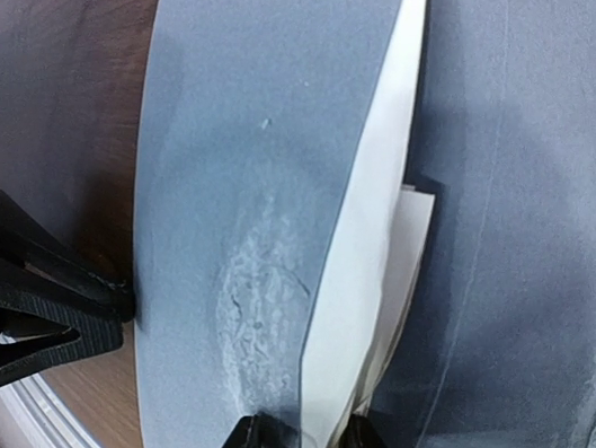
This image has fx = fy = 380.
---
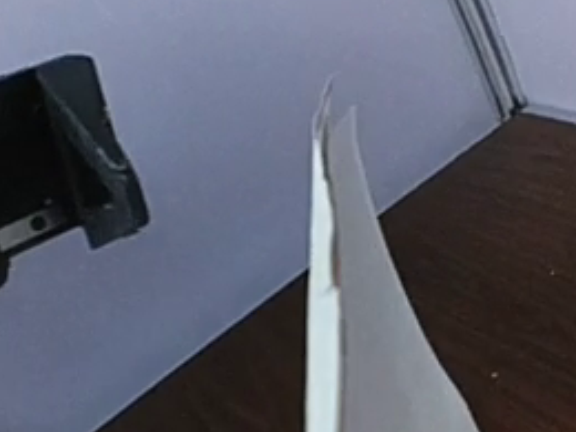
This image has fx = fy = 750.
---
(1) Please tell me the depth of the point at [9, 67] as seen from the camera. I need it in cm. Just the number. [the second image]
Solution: 63.1
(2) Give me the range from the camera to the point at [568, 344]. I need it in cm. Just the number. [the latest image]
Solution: 49.8
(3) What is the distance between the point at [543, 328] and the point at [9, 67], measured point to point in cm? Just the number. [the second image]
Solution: 49.4
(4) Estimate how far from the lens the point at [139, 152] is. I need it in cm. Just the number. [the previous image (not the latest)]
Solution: 12.4
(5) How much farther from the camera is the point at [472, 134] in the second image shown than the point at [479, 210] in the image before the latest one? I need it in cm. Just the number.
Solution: 80.0
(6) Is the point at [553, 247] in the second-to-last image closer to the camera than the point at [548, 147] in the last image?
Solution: yes
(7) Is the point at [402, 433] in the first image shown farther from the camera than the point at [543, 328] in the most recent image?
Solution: no
